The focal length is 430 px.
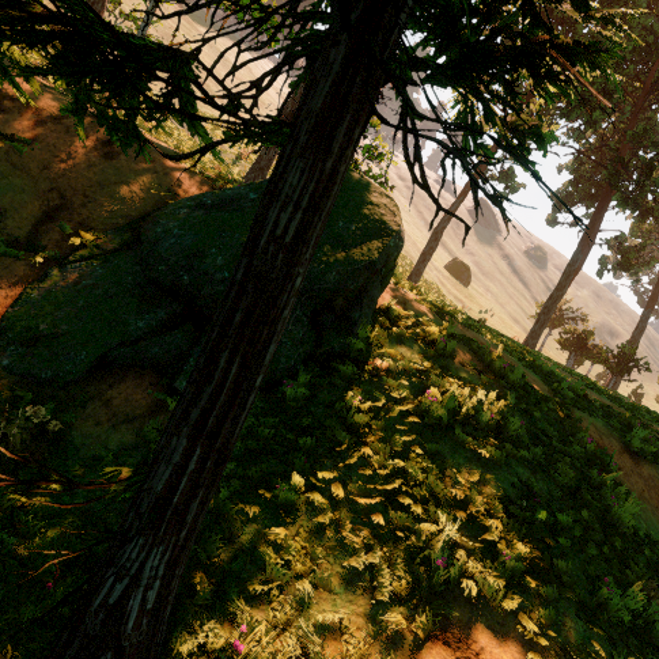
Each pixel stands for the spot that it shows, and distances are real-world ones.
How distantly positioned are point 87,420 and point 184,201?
413 centimetres

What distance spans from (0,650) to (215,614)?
1460 mm

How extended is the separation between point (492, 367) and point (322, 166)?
7.28 metres

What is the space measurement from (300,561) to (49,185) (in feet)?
22.9

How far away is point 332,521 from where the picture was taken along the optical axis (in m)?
5.03

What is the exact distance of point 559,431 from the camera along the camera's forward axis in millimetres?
8031

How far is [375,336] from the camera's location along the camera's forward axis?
307 inches

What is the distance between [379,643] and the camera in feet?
13.1

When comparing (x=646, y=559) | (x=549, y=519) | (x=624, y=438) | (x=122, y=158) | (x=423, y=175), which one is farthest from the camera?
(x=624, y=438)

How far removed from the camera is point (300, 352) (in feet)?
22.0

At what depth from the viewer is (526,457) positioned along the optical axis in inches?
249

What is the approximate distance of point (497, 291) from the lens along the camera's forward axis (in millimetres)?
76469

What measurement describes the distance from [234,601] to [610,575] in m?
4.59

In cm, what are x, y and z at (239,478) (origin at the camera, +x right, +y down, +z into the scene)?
(-103, 174, 530)

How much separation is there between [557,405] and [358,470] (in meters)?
5.81

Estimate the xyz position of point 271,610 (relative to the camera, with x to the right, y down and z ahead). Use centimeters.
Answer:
(-49, 246, 400)

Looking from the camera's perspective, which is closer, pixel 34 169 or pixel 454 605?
pixel 454 605

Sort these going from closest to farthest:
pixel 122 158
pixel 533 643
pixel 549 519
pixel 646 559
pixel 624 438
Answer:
pixel 533 643 < pixel 549 519 < pixel 646 559 < pixel 122 158 < pixel 624 438

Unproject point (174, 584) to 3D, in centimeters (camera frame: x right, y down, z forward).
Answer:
(-100, 167, 303)

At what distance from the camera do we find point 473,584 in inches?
176

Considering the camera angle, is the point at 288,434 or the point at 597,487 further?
the point at 597,487

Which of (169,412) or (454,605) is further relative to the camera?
(169,412)

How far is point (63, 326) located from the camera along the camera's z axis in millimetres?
6128
